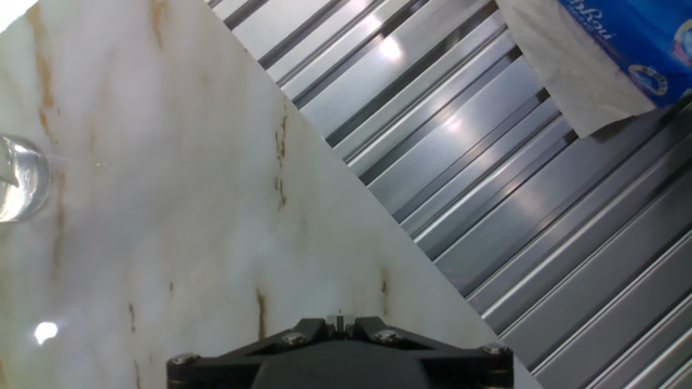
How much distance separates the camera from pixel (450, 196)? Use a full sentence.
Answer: Relative to the camera, pixel (450, 196) sits at a depth of 38.7 cm.
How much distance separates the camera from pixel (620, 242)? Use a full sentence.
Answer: Relative to the camera, pixel (620, 242) sits at a depth of 39.1 cm.
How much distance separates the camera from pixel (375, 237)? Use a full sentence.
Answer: Relative to the camera, pixel (375, 237) sits at a depth of 38.2 cm.
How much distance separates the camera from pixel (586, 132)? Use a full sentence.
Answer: Relative to the camera, pixel (586, 132) sits at a depth of 38.8 cm.
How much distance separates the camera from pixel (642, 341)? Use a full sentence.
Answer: Relative to the camera, pixel (642, 341) sits at a depth of 39.1 cm.
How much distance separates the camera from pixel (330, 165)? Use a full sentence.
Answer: Relative to the camera, pixel (330, 165) sits at a depth of 38.0 cm.
